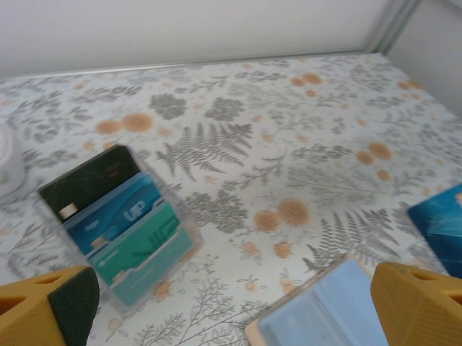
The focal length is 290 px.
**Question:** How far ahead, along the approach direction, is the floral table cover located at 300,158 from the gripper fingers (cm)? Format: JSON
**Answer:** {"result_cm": 32.4}

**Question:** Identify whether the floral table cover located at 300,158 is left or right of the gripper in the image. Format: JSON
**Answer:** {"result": "right"}

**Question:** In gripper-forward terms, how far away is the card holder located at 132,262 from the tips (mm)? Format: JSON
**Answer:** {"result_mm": 126}

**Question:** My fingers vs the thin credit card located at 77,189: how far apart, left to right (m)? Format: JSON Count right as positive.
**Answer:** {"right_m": -0.140}

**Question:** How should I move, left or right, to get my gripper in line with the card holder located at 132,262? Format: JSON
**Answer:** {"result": "left"}

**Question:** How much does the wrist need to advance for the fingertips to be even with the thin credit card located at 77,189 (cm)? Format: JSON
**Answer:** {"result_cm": 15.4}

